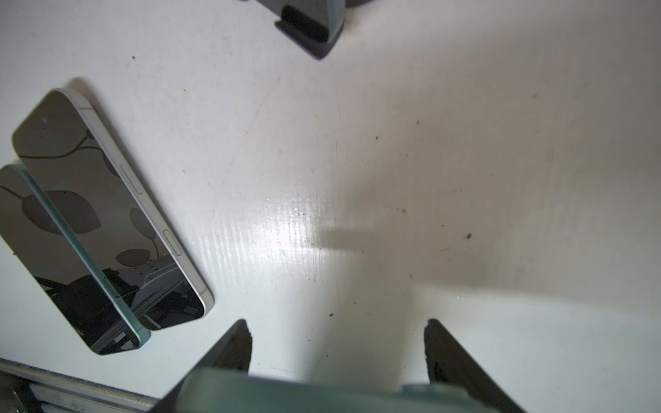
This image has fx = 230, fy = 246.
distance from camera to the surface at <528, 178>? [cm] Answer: 9.5
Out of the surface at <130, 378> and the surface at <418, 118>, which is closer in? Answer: surface at <418, 118>
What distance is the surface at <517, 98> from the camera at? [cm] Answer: 8.9
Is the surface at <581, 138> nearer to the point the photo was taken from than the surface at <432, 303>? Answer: yep
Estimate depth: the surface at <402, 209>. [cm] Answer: 10.9
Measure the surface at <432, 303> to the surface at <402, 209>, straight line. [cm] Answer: 5.1
